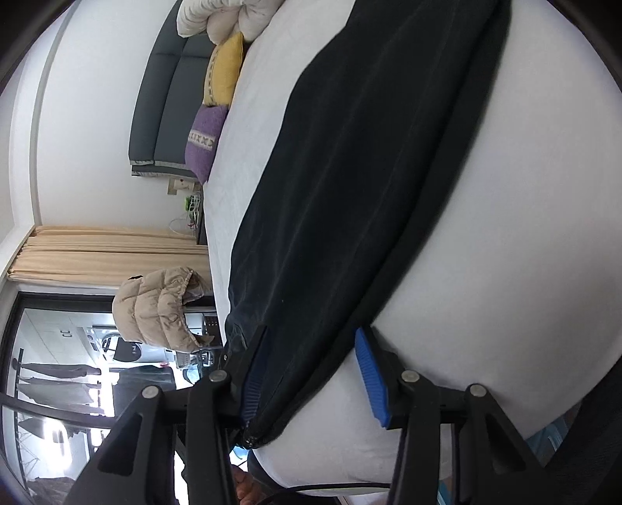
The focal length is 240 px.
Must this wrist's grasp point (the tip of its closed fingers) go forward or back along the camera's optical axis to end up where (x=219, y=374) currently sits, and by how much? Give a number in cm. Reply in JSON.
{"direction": "back", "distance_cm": 4.8}

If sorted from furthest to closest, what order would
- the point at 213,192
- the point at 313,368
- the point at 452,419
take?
the point at 213,192, the point at 313,368, the point at 452,419

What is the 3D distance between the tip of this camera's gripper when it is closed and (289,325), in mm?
67

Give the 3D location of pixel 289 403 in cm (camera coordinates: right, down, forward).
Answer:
(-1.8, 11.7, 18.6)

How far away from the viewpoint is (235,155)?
21.07 inches

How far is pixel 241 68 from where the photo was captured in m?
0.780

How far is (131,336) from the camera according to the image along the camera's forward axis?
40.97 inches

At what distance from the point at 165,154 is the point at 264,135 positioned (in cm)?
158.4

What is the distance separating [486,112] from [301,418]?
9.85 inches

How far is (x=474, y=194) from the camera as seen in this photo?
0.259 ft

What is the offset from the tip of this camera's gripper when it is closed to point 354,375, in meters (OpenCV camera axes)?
(0.026, 0.029, 0.007)

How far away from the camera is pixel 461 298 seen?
85 mm

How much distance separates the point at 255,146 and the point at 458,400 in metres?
0.447

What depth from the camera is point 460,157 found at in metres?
0.081

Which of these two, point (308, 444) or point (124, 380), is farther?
point (124, 380)

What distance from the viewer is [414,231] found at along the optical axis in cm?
10.3

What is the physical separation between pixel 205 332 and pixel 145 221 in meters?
1.133

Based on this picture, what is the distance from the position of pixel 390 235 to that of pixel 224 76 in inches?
46.93

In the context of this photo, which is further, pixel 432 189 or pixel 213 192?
pixel 213 192

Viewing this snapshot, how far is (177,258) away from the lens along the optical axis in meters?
1.583

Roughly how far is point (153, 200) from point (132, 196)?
0.662ft

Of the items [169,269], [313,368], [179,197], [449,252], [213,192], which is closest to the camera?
[449,252]

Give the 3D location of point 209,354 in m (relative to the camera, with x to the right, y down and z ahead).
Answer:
(-0.670, 0.568, 1.429)

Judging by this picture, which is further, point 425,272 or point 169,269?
point 169,269

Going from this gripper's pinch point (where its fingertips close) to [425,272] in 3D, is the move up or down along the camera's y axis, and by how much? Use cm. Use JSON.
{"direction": "up", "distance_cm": 3.5}

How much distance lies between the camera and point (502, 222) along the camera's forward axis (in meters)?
0.068

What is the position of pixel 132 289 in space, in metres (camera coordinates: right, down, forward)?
(-1.024, 0.115, 1.105)
